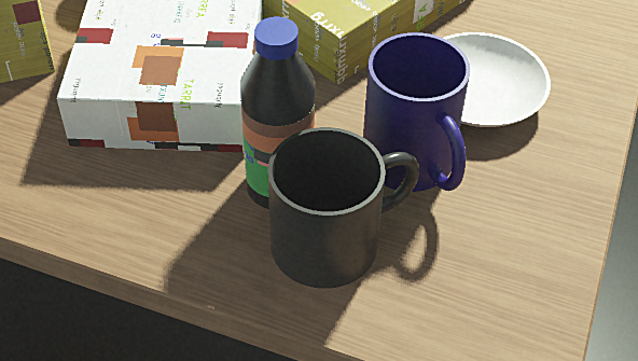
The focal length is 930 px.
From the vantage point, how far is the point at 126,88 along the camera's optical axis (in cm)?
74.4

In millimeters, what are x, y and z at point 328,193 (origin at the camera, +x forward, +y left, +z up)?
(732, -7, -10)

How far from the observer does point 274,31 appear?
634mm

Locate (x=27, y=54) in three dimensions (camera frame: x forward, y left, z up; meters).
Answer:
(0.814, 0.257, 0.111)

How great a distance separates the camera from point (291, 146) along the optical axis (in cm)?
67.6

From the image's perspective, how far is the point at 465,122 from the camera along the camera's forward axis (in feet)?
2.539

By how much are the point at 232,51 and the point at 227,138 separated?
0.243 ft

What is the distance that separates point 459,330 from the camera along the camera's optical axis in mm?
671

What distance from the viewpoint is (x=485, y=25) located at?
0.890 m

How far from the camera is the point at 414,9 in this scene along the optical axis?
2.796ft

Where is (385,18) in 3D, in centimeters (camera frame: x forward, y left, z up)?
(82.6, -5.9, 14.3)

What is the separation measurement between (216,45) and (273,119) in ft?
0.483

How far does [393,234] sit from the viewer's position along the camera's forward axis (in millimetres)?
726

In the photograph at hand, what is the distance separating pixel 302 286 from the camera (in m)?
0.693
